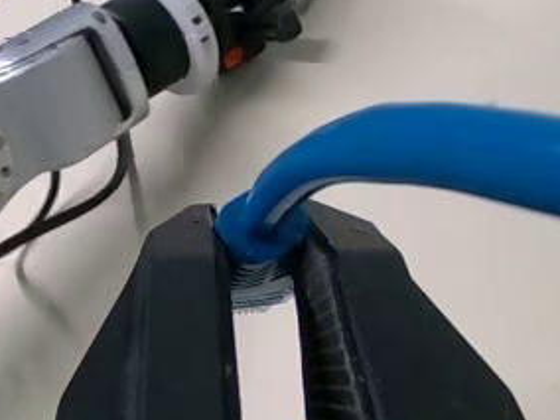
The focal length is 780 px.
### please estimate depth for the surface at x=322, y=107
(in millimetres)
About 338 millimetres.

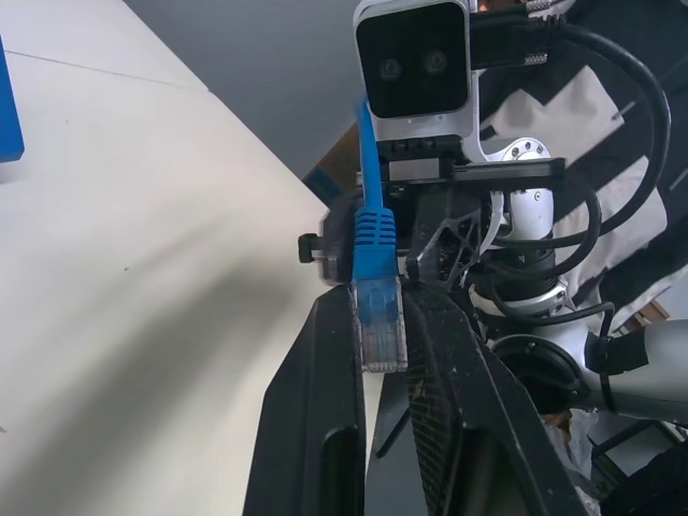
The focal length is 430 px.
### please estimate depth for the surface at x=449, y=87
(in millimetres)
About 149 millimetres.

